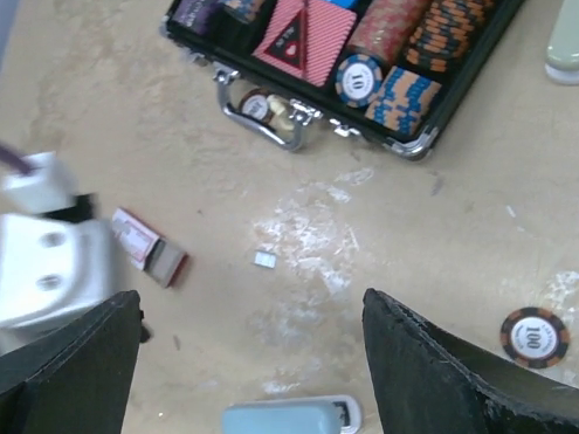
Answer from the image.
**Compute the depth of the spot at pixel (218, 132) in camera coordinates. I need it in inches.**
19.4 in

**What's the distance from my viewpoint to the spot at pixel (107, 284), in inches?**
7.0 in

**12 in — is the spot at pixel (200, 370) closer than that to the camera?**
no

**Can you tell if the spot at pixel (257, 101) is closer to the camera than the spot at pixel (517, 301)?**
no

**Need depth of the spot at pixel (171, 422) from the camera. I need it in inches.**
18.0 in

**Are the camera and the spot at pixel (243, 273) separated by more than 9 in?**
yes

